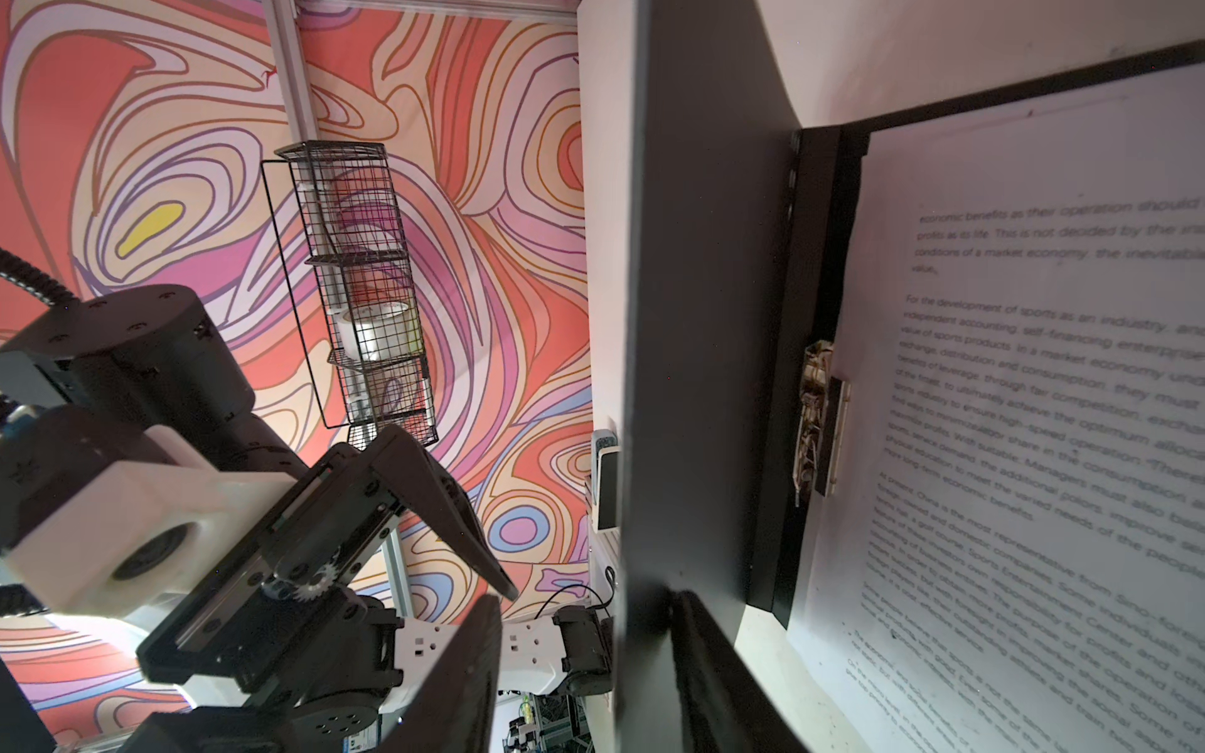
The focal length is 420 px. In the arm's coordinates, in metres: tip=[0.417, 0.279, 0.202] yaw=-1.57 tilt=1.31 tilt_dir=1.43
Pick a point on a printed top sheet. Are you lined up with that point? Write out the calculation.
Printed top sheet: at (1044, 390)
Going straight down, the gripper lands at: (1100, 483)
Gap right in the image: about -0.020 m
Gap up in the image: about 0.023 m
Image right, in the arm's axes = (cos(yaw), sin(yaw)) = (cos(-1.57), sin(-1.57)) = (0.001, -1.000)
Image up, in the arm's axes = (-sin(yaw), cos(yaw)) = (1.000, 0.001)
Move = gap right * image right + gap up * image up = -0.020 * (0.001, -1.000) + 0.023 * (1.000, 0.001) = (0.023, 0.020) m
New position = tip + move = (0.417, 0.279) + (0.023, 0.020) = (0.440, 0.299) m
Length of the move = sqrt(0.023^2 + 0.020^2) = 0.030 m
Lined up (within 0.02 m)? 0.030 >= 0.02, so no
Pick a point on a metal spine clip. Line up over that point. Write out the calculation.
Metal spine clip: at (823, 423)
Going straight down, the gripper lands at: (1100, 483)
Gap right in the image: about -0.110 m
Gap up in the image: about -0.030 m, after correcting for the viewing angle (in raw pixels, the point is above the landing spot)
Image right, in the arm's axes = (cos(yaw), sin(yaw)) = (cos(-1.57), sin(-1.57)) = (0.001, -1.000)
Image up, in the arm's axes = (-sin(yaw), cos(yaw)) = (1.000, 0.001)
Move = gap right * image right + gap up * image up = -0.110 * (0.001, -1.000) + (-0.030) * (1.000, 0.001) = (-0.030, 0.110) m
New position = tip + move = (0.417, 0.279) + (-0.030, 0.110) = (0.387, 0.389) m
Length of the move = sqrt((-0.030)^2 + 0.110^2) = 0.114 m
Lined up before moving (within 0.02 m)? 0.114 >= 0.02, so no
